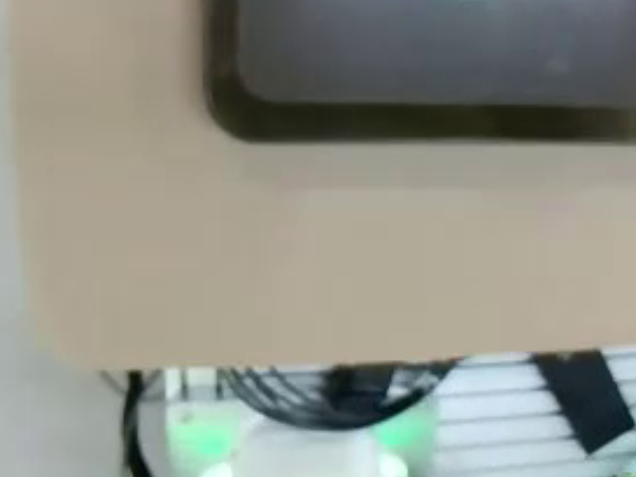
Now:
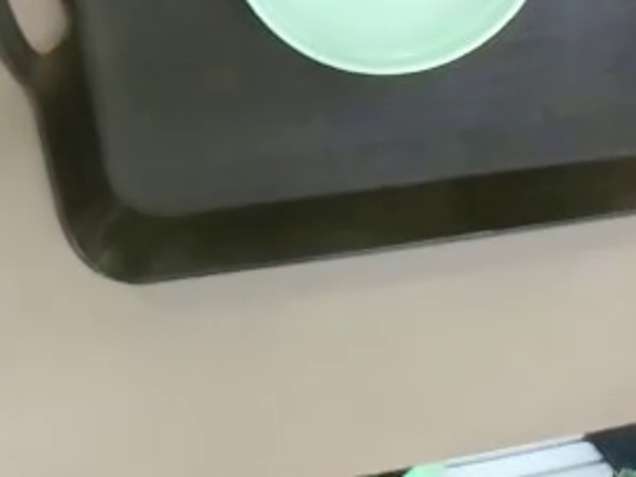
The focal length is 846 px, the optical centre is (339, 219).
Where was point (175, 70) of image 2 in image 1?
out of view
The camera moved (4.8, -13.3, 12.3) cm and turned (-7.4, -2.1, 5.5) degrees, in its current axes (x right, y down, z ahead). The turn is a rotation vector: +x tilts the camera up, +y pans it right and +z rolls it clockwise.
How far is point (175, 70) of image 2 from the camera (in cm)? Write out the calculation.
Same point in image 1: out of view, so can't triangulate
Depth: about 33.6 cm
